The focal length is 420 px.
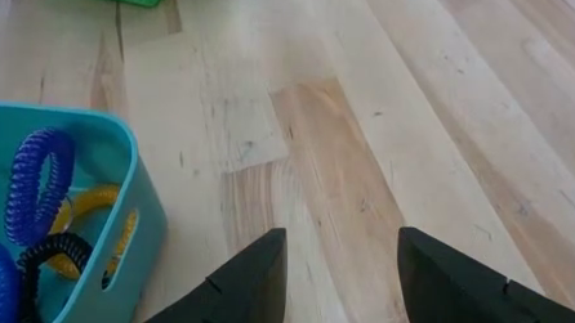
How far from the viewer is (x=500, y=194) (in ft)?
0.663

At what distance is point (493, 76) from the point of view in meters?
0.244

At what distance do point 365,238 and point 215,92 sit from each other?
0.132 meters

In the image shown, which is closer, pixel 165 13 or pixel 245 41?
pixel 245 41

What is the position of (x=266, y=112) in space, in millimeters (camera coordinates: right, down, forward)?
(-12, -29, 249)

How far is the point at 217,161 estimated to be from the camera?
0.234m

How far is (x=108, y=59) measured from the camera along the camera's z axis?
292 millimetres

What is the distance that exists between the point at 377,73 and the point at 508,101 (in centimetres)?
7.7

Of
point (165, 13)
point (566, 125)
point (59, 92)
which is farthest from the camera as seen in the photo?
point (165, 13)

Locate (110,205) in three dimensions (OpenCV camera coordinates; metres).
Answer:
(-0.092, 0.023, 0.221)

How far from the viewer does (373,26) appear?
0.280 metres

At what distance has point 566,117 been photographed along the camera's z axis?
0.222 meters

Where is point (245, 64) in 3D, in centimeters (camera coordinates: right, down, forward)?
(-2.7, -6.2, 27.3)

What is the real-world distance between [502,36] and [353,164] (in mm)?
136

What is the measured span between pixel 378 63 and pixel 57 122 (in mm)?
180

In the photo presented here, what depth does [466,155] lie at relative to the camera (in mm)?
217

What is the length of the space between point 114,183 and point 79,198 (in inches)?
0.77

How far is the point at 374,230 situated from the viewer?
0.200 m

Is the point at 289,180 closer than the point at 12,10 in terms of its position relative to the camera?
Yes

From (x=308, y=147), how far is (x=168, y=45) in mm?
133

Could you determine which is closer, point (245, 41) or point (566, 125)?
point (566, 125)

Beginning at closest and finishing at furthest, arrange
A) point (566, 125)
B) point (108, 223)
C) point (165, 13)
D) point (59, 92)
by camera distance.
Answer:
point (108, 223) < point (566, 125) < point (59, 92) < point (165, 13)

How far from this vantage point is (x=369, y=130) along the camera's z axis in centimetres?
23.3
